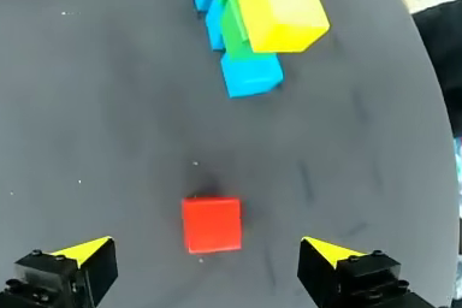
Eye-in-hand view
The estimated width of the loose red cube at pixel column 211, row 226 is 0.03 m.
